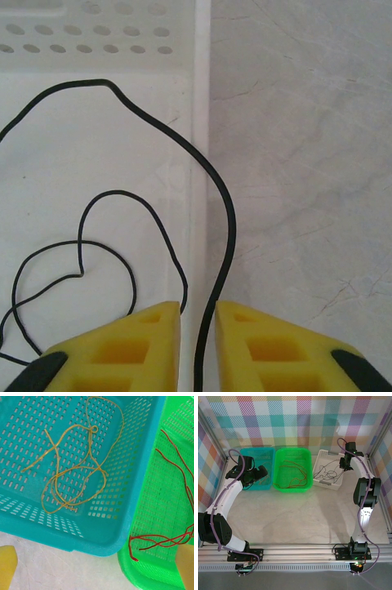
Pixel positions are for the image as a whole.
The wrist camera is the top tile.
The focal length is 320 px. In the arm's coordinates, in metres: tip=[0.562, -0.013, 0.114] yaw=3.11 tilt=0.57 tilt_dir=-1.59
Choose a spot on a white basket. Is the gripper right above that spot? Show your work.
White basket: at (33, 37)
Going straight down, the gripper lands at: (197, 276)
Offset right in the picture ≈ -0.081 m
Offset up in the picture ≈ 0.122 m
Picture right, in the arm's axes = (cos(yaw), sin(yaw)) = (cos(3.11), sin(3.11)) = (-1.000, 0.032)
Picture up, in the arm's axes = (-sin(yaw), cos(yaw)) = (-0.032, -1.000)
Move = offset right · picture right + offset up · picture up = -0.081 · (-1.000, 0.032) + 0.122 · (-0.032, -1.000) = (0.077, -0.125) m
New position = tip + move = (0.562, -0.013) + (0.077, -0.125) = (0.639, -0.138) m
Length of the move = √(0.077² + (-0.125)²) = 0.147 m
Lined up (within 0.02 m)? 0.147 ≥ 0.02, so no
